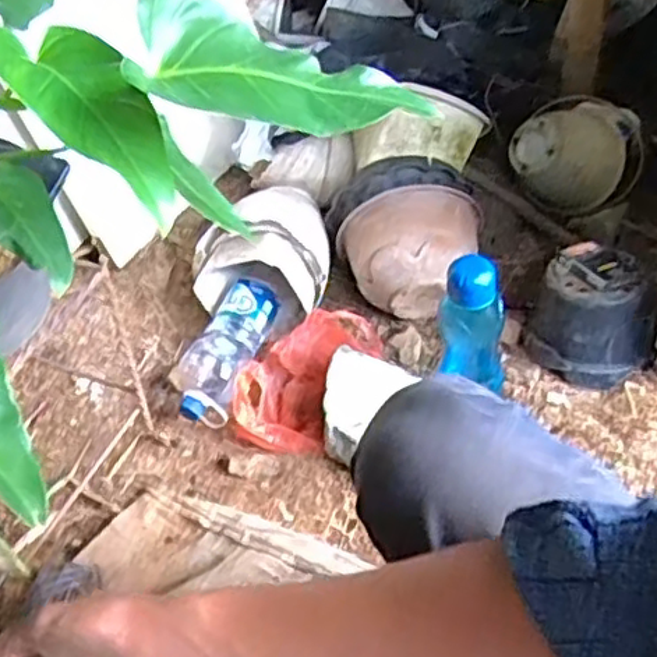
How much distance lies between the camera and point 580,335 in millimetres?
1044

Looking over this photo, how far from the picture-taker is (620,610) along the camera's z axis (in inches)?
13.72

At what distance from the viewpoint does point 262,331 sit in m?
1.166

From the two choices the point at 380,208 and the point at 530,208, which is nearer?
the point at 380,208

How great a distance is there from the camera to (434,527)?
0.448 m

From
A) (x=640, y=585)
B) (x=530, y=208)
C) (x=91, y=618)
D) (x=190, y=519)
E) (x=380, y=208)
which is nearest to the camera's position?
(x=640, y=585)

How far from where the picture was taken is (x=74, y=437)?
1142mm

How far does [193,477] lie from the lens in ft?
3.492

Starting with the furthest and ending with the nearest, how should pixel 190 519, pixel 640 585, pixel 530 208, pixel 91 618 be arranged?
pixel 530 208 > pixel 190 519 > pixel 91 618 > pixel 640 585

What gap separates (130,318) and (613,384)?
2.373ft

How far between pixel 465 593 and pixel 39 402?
3.119ft

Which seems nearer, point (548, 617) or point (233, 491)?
point (548, 617)

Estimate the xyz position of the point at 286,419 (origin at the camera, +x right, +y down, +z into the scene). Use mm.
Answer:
(-55, 118, 1068)

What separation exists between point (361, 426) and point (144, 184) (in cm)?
54.5

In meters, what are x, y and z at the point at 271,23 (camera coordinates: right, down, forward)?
(-0.133, -0.709, 1.801)

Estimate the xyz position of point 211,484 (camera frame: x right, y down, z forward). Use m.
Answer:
(-0.150, 0.198, 1.042)

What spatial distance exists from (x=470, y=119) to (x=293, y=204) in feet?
1.016

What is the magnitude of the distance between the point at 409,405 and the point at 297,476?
1.868 ft

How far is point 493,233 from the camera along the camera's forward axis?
51.61 inches

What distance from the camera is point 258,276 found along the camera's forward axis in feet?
3.839

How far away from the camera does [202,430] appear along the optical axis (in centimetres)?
111.3

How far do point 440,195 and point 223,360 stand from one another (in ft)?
1.272

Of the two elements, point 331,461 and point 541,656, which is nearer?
point 541,656
